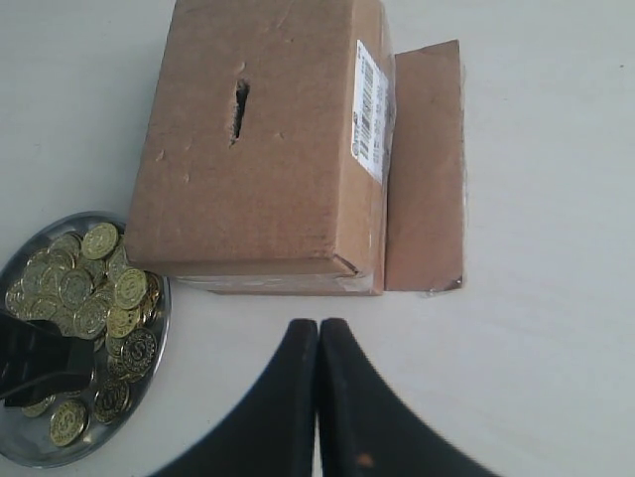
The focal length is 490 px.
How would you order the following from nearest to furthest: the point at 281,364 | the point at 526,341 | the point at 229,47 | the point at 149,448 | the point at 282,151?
1. the point at 281,364
2. the point at 282,151
3. the point at 526,341
4. the point at 229,47
5. the point at 149,448

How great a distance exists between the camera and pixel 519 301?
11.73 inches

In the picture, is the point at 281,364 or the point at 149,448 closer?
the point at 281,364

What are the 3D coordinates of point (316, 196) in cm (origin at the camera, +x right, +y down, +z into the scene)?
(0.0, -1.2, 25.0)

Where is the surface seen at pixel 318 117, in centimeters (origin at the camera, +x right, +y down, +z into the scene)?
(0.2, -5.5, 26.6)

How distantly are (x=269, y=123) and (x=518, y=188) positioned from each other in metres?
0.168

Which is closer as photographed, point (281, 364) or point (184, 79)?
point (281, 364)

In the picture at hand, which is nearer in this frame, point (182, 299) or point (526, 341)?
point (526, 341)

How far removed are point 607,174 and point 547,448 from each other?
16.6 cm

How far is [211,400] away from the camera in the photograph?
1.132 ft

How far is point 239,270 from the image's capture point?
270 millimetres

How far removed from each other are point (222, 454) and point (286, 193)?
198 millimetres

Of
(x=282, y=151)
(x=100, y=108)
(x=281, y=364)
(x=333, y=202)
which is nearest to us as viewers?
(x=281, y=364)

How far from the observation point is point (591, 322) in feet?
0.923

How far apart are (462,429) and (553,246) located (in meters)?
0.122

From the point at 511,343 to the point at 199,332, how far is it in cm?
21.6

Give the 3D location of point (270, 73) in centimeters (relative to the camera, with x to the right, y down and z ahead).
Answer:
(-2.7, -8.6, 29.1)

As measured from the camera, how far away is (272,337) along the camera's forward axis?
0.345 m

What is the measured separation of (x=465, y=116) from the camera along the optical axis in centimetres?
35.2

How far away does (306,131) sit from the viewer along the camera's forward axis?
266 millimetres

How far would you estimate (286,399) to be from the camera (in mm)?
80

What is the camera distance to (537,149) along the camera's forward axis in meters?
0.327

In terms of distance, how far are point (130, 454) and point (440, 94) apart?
34.3 cm
